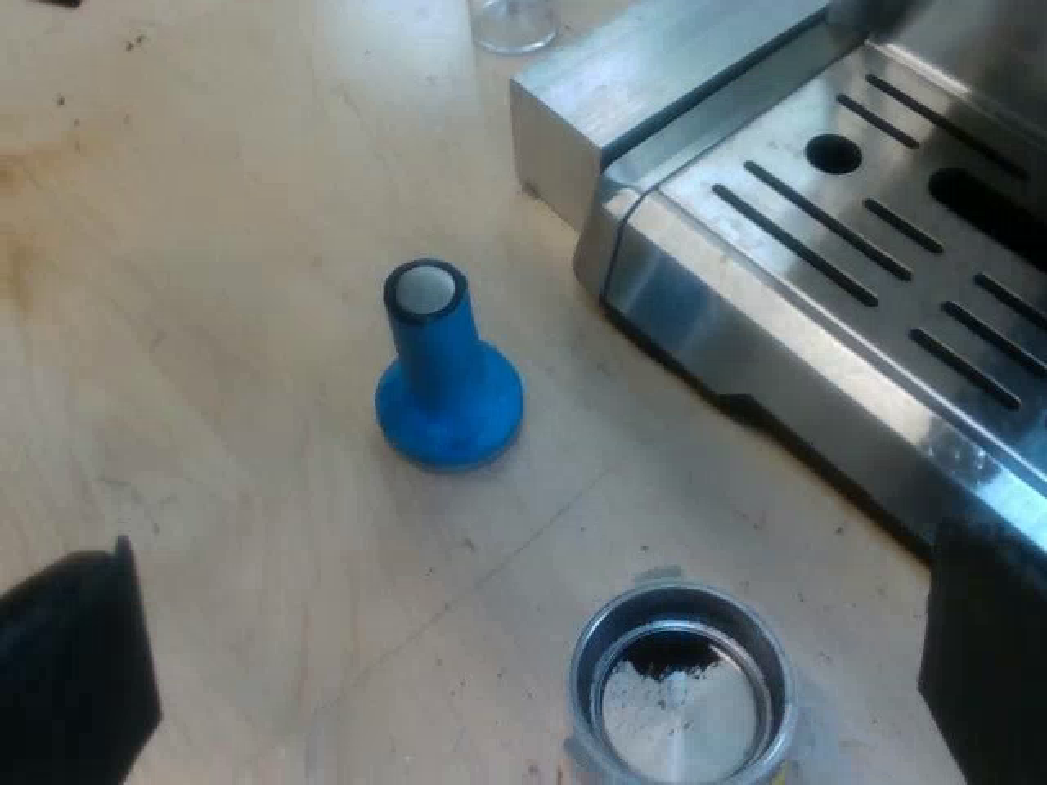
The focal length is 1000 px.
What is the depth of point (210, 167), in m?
0.418
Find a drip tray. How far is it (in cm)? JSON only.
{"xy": [838, 265], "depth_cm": 30.9}
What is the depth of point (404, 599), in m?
0.311
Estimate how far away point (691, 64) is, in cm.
37.0
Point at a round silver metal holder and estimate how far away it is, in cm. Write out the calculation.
Pixel: (681, 690)
Opposite edges: (570, 682), (792, 682)
Size in pixels = 792 - 570 = 222 px
Physical size ≈ 5.7 cm
Depth = focal length * physical size / size in pixels = 1000 * 5.7 / 222 = 25.7 cm
